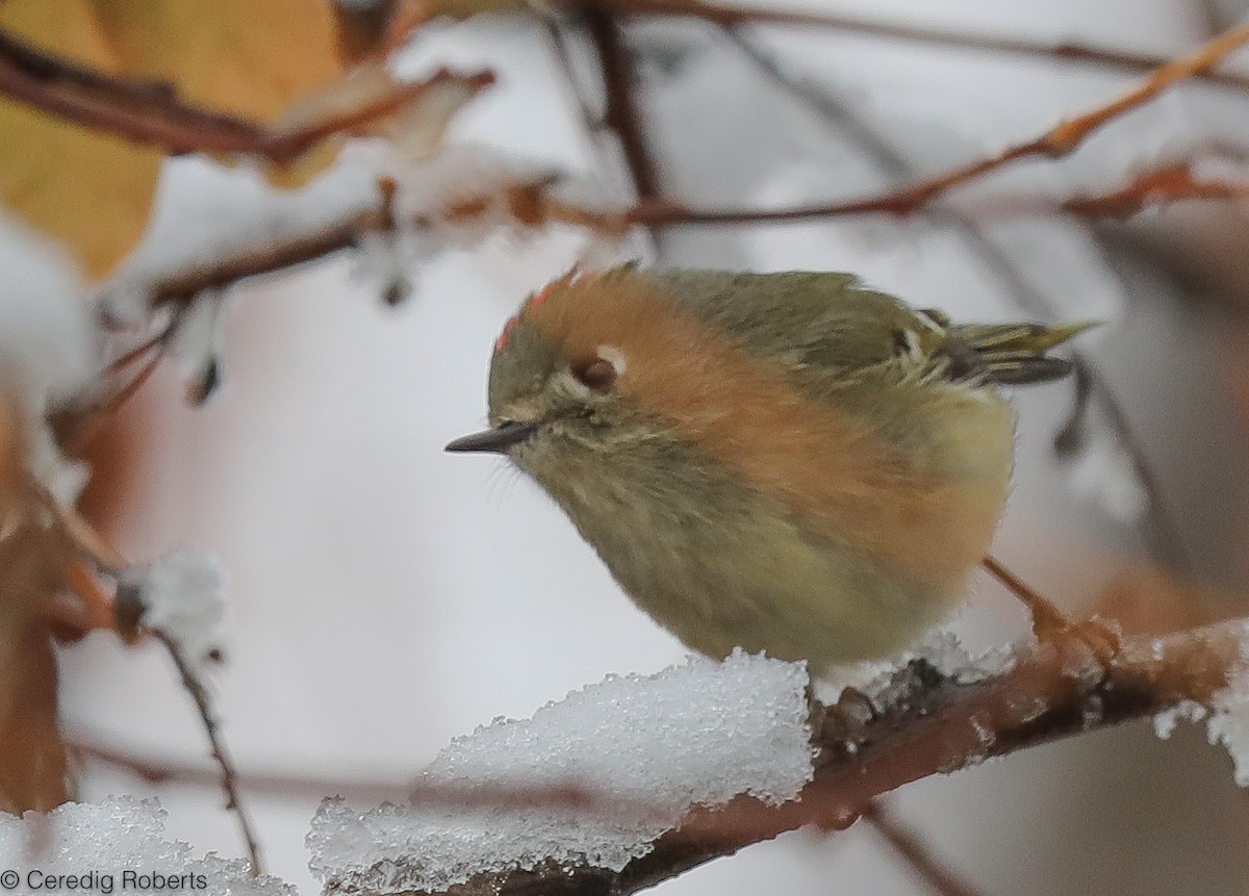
**Width of the clump of snow seen at 182,600 please. Round it.**
Around 1 cm.

**Please report the distance between the lens and the small bird seen at 767,450. Round it.**
Around 24 cm.

**Could you tell me the width of the small bird seen at 767,450? Round it.**
Around 5 cm.

